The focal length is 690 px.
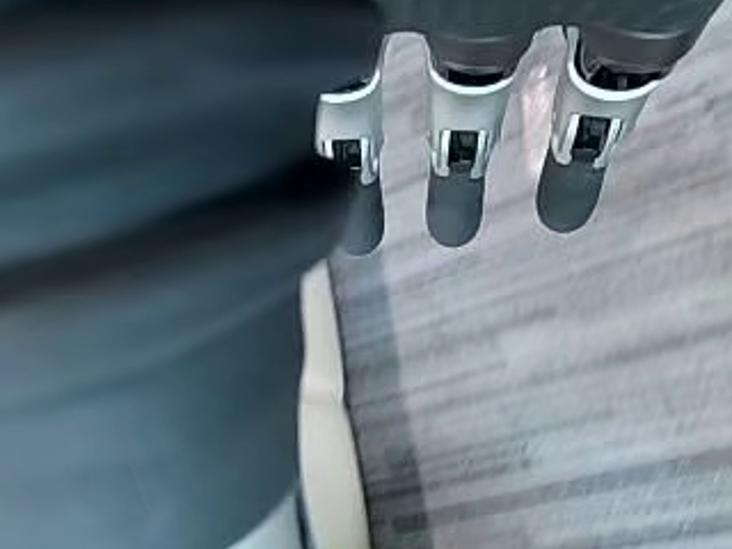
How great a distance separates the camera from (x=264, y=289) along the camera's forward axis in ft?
0.202

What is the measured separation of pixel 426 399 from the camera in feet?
2.166

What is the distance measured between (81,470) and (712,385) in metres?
0.562

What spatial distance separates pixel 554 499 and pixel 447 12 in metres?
0.564

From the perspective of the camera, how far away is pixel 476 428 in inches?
24.73

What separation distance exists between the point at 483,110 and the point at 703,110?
1.638 ft

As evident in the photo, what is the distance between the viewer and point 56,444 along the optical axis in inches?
2.24

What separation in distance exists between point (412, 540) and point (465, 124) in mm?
564

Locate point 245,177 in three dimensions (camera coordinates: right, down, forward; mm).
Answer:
(-10, -8, 60)

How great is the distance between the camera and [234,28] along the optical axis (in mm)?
53

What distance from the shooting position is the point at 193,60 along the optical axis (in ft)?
0.171

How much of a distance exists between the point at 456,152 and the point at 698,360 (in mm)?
458

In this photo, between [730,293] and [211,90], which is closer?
[211,90]

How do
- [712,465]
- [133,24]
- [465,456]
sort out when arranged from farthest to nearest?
[465,456]
[712,465]
[133,24]

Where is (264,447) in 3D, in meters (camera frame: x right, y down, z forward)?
(-0.010, 0.017, 0.067)

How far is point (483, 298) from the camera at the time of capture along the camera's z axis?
0.647m

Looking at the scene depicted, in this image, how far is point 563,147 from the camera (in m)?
0.151

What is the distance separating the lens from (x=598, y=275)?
1.942ft

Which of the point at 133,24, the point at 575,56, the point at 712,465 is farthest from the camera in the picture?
the point at 712,465

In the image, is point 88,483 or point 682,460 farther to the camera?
point 682,460

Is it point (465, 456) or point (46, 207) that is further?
point (465, 456)

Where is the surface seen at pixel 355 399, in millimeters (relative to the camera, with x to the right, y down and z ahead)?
(-9, 128, 702)

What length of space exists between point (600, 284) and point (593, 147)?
46.7 centimetres
